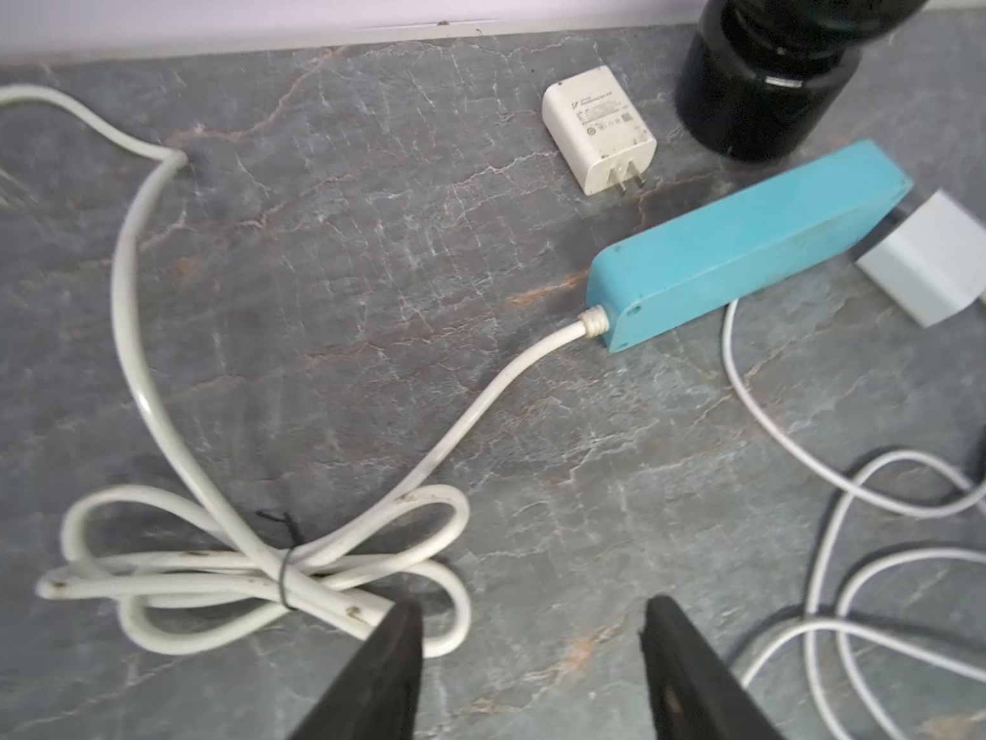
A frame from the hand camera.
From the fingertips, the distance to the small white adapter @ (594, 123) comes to 248 millimeters.
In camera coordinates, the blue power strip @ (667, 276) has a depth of 191 millimeters.
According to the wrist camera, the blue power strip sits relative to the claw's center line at 40 millimeters up.
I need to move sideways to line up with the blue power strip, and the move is 63 millimeters right.
